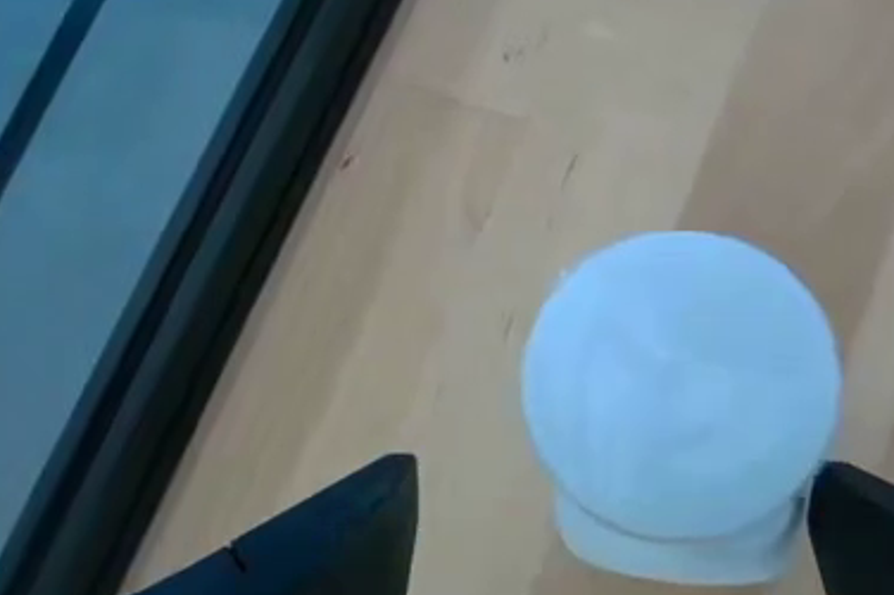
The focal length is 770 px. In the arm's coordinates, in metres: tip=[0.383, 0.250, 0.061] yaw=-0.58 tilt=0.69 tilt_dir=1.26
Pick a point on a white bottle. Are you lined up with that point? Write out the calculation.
White bottle: at (683, 403)
Where the gripper would land if it went straight down: (617, 496)
Gap right in the picture ~ 0.010 m
Gap up in the picture ~ 0.008 m
Picture right, in the arm's axes = (cos(yaw), sin(yaw)) = (cos(-0.58), sin(-0.58)) = (0.836, -0.548)
Picture up, in the arm's axes = (-sin(yaw), cos(yaw)) = (0.548, 0.836)
Move = gap right * picture right + gap up * picture up = 0.010 * (0.836, -0.548) + 0.008 * (0.548, 0.836) = (0.013, 0.001) m
Target = tip + move = (0.383, 0.250) + (0.013, 0.001) = (0.396, 0.251) m
Distance to move = sqrt(0.013**2 + 0.001**2) = 0.013 m
Lined up (within 0.02 m)? 0.013 < 0.02, so yes
